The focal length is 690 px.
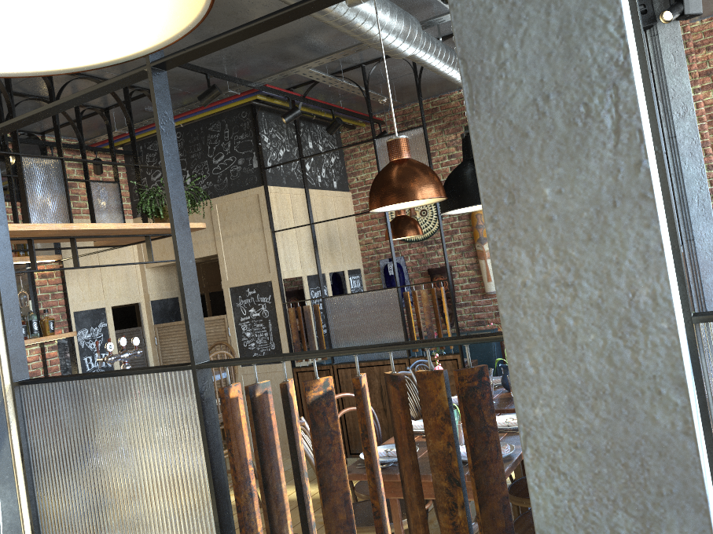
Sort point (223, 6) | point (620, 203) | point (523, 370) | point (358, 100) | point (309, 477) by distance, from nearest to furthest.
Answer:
point (620, 203) < point (523, 370) < point (223, 6) < point (309, 477) < point (358, 100)

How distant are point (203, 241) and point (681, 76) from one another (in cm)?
424

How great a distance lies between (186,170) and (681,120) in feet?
14.1

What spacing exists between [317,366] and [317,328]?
1.10 feet

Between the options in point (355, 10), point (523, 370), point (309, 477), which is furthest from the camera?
point (309, 477)

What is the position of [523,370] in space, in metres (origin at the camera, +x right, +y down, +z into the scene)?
(0.24, 0.15, 1.03)

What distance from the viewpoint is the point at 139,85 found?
17.6ft

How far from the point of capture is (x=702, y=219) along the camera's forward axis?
16.5 feet

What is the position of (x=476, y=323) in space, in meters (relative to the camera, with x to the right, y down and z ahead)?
(1.25, 0.59, 7.36)

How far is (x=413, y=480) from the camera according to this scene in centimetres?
125

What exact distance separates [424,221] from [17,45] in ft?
22.4

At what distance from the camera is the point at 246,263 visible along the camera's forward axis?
6.48 m

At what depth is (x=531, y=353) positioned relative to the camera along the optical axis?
1.02 meters

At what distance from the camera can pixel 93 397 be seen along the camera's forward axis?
1.63 m

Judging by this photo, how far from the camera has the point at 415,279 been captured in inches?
300

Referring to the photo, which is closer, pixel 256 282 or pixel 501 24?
pixel 501 24

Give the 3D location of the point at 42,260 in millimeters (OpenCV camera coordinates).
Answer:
(-2760, -58, 5902)

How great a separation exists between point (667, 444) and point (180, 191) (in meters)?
1.05

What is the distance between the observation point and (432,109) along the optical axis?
7.43 metres

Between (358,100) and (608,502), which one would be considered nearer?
(608,502)

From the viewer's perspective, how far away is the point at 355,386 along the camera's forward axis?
129 centimetres

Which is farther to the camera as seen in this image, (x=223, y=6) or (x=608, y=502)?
(x=223, y=6)

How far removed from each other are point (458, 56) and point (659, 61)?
464 cm
